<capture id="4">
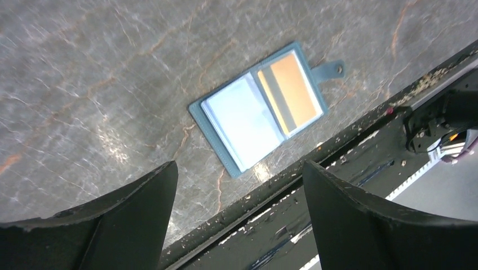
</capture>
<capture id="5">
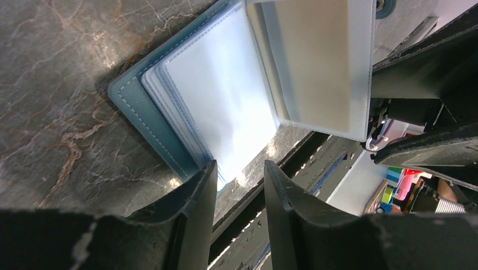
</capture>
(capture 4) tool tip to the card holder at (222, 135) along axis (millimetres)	95
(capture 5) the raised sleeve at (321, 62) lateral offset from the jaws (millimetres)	right: 43
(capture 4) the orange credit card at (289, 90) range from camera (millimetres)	301
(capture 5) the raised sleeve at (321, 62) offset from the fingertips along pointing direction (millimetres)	29
